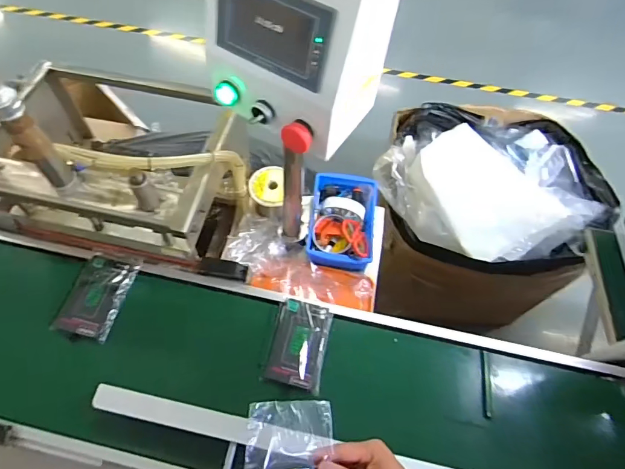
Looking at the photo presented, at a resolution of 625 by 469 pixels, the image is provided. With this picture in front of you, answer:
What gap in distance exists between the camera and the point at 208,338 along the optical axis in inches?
26.30

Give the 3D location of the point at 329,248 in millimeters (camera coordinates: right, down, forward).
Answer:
(32, 25, 850)

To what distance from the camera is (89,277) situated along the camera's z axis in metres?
0.716

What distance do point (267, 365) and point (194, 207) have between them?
277 mm

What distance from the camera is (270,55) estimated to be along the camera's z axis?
41.7cm

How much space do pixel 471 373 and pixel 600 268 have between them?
1.381 ft

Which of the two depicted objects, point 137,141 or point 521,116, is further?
point 521,116

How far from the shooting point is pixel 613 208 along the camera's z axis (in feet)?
3.618

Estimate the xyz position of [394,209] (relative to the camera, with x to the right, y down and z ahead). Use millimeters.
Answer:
(214, -72, 1102)

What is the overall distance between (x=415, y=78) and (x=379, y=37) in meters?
1.896

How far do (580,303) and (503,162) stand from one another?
0.387m

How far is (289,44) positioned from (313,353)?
1.560 feet

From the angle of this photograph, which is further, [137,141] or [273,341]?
[137,141]

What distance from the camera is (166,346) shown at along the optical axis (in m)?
0.660

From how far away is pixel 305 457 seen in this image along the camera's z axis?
0.473 metres

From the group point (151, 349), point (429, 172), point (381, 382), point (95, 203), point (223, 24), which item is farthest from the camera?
point (429, 172)

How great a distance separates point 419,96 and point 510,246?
1.338 metres

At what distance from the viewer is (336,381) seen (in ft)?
2.418

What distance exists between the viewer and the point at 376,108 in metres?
2.286

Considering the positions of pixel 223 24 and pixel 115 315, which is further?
pixel 115 315

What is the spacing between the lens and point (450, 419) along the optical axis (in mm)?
687

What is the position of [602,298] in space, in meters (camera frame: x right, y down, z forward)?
(0.587, 0.125, 0.875)

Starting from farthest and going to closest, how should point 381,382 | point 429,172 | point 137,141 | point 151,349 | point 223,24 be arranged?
point 429,172
point 137,141
point 381,382
point 151,349
point 223,24
